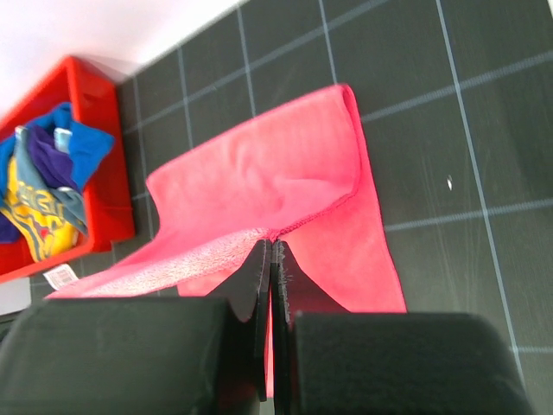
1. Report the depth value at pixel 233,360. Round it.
That's 5 cm.
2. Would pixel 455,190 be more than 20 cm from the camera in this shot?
yep
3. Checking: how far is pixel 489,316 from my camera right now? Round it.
Somewhere near 27 cm.
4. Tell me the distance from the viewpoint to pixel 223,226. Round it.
About 42 cm from the camera.
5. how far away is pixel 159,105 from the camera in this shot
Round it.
Roughly 49 cm from the viewpoint.
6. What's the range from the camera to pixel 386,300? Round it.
About 31 cm.
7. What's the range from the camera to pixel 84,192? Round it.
About 46 cm.
